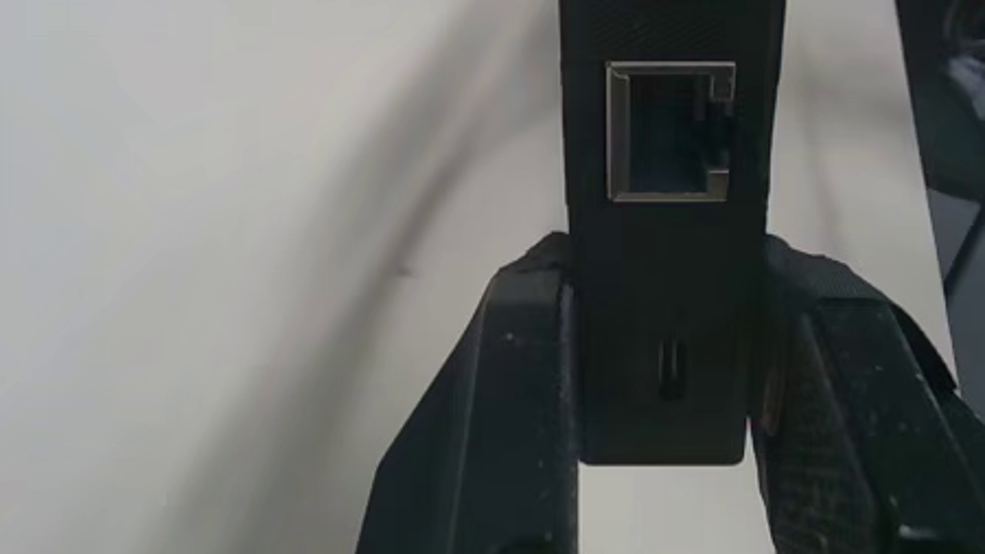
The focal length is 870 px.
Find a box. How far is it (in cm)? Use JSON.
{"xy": [666, 213], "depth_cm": 8.4}
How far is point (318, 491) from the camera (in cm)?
17.1
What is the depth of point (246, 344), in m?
0.19
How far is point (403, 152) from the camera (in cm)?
26.4
